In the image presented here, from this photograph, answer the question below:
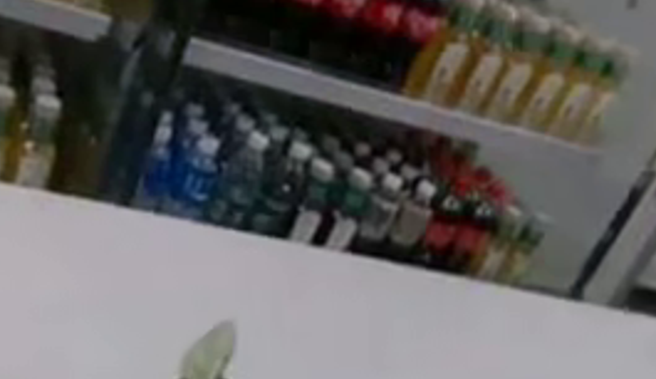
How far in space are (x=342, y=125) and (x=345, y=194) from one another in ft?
0.78

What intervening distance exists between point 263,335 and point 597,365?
26.5cm

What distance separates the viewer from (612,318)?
2.208 feet

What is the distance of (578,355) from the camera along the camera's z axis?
0.58 metres

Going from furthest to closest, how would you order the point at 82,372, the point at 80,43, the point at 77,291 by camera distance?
the point at 80,43, the point at 77,291, the point at 82,372

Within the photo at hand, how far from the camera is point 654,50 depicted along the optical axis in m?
1.64

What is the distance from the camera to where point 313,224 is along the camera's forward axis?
1.43 meters

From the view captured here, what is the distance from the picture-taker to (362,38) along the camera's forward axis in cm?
135.6

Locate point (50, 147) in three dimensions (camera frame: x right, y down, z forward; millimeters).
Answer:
(-414, -64, 1173)

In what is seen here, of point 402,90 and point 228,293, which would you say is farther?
point 402,90

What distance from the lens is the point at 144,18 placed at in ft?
3.50

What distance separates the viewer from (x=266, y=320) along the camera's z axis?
0.43 metres

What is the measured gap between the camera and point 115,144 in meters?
1.12

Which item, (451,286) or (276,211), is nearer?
(451,286)

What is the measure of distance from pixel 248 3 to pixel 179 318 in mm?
912

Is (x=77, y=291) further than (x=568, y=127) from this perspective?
No

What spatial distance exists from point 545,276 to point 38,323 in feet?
4.99

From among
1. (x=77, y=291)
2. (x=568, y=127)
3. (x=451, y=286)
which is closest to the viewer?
(x=77, y=291)

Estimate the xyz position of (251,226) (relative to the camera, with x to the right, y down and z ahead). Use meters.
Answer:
(-0.135, 0.063, 1.400)

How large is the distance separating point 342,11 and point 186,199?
381 mm

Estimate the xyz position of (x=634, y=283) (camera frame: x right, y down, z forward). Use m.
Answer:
(0.941, 0.298, 2.825)

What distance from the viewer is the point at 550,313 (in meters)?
0.62

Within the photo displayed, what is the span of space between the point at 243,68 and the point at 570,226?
31.93 inches
